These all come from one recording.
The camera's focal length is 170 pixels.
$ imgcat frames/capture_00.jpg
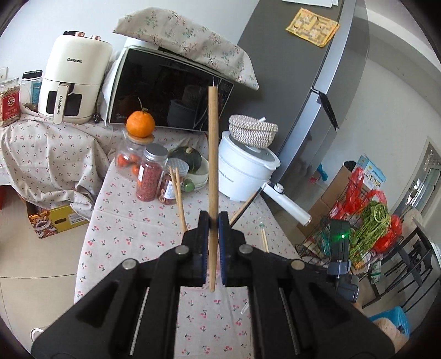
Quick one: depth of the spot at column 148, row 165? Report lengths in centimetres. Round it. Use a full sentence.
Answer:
The spot at column 148, row 165 has a depth from the camera of 37cm.
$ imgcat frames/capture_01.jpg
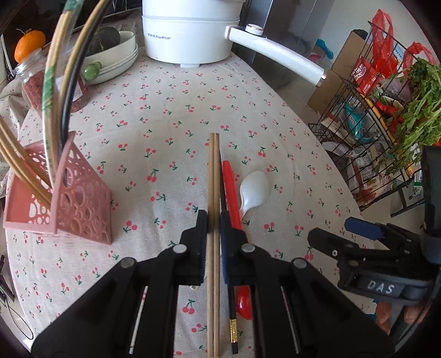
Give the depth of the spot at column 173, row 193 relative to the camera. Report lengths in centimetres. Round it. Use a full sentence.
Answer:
Along the camera's viewing axis, the spot at column 173, row 193 is 19cm out.
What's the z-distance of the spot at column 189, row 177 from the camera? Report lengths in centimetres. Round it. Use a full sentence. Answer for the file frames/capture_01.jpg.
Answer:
The estimated depth of the spot at column 189, row 177 from the camera is 20cm.
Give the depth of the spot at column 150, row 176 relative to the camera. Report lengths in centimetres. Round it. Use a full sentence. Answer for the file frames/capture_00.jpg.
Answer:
Relative to the camera, the spot at column 150, row 176 sits at a depth of 39cm.
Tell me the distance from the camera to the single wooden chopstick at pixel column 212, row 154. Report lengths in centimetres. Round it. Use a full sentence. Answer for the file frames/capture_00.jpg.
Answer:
The single wooden chopstick at pixel column 212, row 154 appears at a camera distance of 12cm.
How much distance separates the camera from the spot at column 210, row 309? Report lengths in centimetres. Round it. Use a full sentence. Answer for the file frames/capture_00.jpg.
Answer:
The distance between the camera and the spot at column 210, row 309 comes out to 25cm.
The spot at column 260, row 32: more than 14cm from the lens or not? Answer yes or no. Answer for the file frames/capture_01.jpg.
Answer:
yes
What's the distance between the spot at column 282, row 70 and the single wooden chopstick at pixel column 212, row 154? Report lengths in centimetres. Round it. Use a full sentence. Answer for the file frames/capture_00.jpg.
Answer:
A straight line from the spot at column 282, row 70 to the single wooden chopstick at pixel column 212, row 154 would be 77cm long.
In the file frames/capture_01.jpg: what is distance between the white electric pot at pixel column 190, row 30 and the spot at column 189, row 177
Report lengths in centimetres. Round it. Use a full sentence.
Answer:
Measured point to point, the white electric pot at pixel column 190, row 30 and the spot at column 189, row 177 are 27cm apart.
